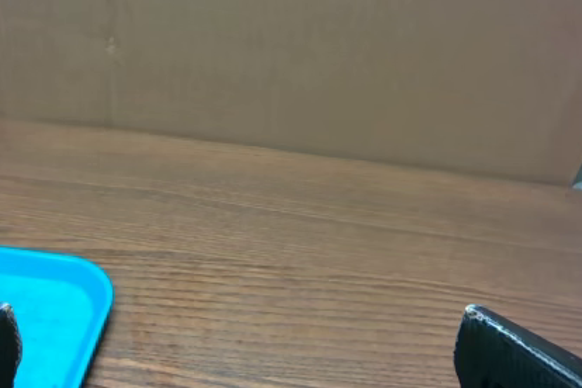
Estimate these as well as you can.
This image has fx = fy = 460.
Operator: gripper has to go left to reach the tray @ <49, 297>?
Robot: Yep
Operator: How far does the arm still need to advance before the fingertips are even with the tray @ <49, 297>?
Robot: 7.5 in
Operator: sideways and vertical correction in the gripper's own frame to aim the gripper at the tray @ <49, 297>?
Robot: Left by 5.4 in, down by 6.3 in
